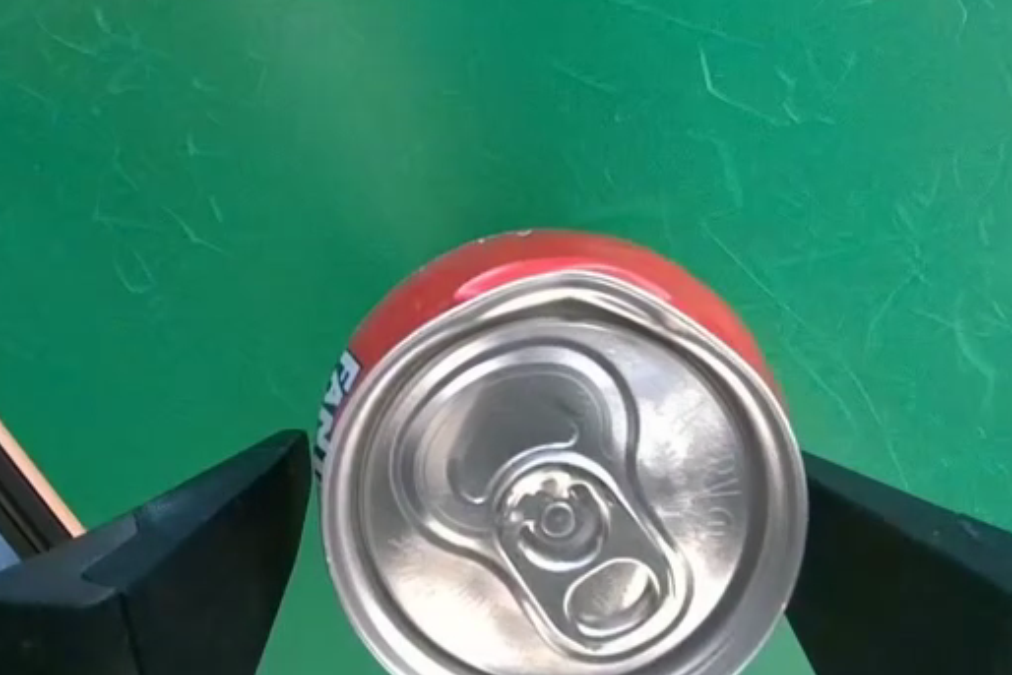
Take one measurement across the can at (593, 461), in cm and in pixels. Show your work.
Physical size ≈ 6.2 cm
Opposite edges: (315, 464), (800, 459)
Size in the image = √((800 − 315)² + (464 − 459)²) = 485 px
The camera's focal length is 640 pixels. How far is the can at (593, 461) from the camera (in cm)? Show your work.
Depth = focal length × physical size / size in the image = 640 × 6.2 / 485 = 8.2 cm
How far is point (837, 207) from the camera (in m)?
0.182
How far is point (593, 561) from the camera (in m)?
0.085
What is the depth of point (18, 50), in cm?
19.5
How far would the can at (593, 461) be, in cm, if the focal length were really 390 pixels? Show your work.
Depth = focal length × physical size / size in the image = 390 × 6.2 / 485 = 5.0 cm
